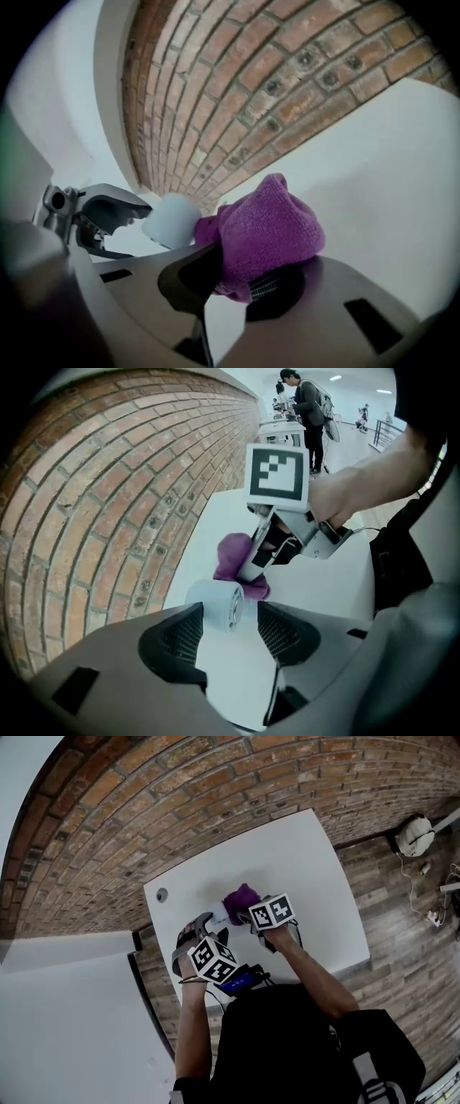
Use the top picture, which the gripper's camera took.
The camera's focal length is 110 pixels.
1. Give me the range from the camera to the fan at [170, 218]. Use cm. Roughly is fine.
~11 centimeters
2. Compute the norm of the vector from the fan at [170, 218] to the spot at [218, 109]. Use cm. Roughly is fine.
~29 centimeters
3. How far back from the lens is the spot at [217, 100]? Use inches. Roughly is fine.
~10 inches
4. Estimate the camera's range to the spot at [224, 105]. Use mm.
~248 millimeters
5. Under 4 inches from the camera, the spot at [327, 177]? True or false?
false
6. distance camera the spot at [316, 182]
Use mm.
~170 millimeters
